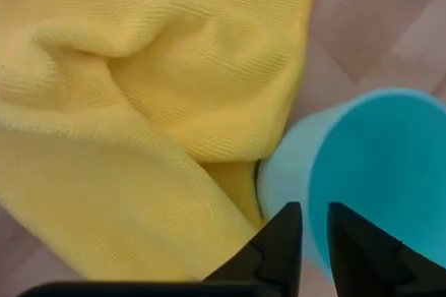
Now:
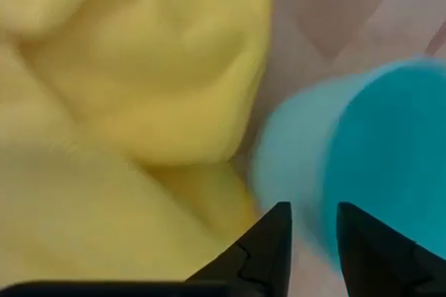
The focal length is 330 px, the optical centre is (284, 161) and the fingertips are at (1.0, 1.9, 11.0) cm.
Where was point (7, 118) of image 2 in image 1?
[101, 117]
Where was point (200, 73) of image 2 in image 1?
[246, 90]
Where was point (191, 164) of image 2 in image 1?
[235, 161]
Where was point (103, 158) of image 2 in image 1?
[168, 153]
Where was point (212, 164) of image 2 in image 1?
[252, 161]
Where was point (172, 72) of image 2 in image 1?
[224, 89]
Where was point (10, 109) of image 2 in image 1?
[104, 111]
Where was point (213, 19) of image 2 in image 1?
[259, 48]
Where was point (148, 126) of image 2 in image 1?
[203, 131]
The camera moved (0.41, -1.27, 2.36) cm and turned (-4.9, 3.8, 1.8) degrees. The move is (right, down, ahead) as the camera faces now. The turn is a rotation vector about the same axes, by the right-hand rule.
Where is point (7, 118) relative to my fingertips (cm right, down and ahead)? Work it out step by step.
Same point in image 1: (101, 117)
Lens distortion: small
With the camera's turn undone = (101, 117) rotated by (4.9, -3.8, -1.8) degrees = (66, 92)
Disparity in x = 66 - 7 = 59 px
Pixels from centre = 66 - 284 = -218 px
Depth = (focal length · move right - pixels from centre · move ahead) / disparity = (330 · 0.41 - (-218) · 2.36) / 59 = (135.3 - (-514.48)) / 59 = 649.78 / 59 = 11.0 cm
Right of the camera ≈ -9.4 cm
Down from the camera ≈ -1.5 cm
Offset = (right, down, depth) - fingertips = (-9.4, -1.5, 11.0) - (1.0, 1.9, 11.0) = (-10.4, -3.4, 0.0) cm
Is that point where the fingertips would close? no
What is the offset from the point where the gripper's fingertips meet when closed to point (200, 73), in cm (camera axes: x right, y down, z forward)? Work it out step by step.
Same point in image 1: (246, 90)
Lens distortion: small
With the camera's turn undone = (246, 90) rotated by (4.9, -3.8, -1.8) degrees = (220, 61)
Disparity in x = 220 - 200 = 20 px
Pixels from centre = 220 - 284 = -64 px
Depth = (focal length · move right - pixels from centre · move ahead) / disparity = (330 · 0.41 - (-64) · 2.36) / 20 = (135.3 - (-151.04)) / 20 = 286.34 / 20 = 14.3 cm
Right of the camera = (x - centre x) · depth / focal length = (200 - 284) · 14.3 / 330 = -3.6 cm
Down from the camera = (y - centre y) · depth / focal length = (73 - 161) · 14.3 / 330 = -3.8 cm
Offset = (right, down, depth) - fingertips = (-3.6, -3.8, 14.3) - (1.0, 1.9, 11.0) = (-4.6, -5.7, 3.3) cm
Is that point where the fingertips would close? no
